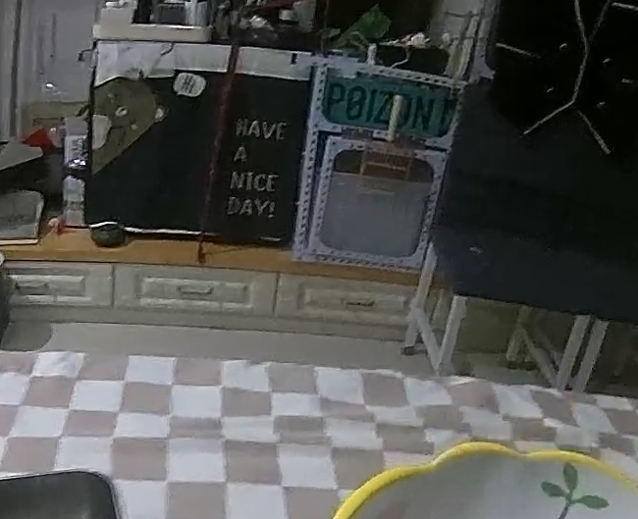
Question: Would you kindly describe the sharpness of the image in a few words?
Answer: Somewhat soft and grainy

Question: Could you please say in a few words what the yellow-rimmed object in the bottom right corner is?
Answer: A bowl with a leaf design

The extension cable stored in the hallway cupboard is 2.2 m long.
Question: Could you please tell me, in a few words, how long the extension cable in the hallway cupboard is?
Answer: 2.2 m

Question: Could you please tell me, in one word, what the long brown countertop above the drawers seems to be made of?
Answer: Wood

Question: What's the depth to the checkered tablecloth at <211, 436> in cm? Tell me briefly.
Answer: That's 51cm.

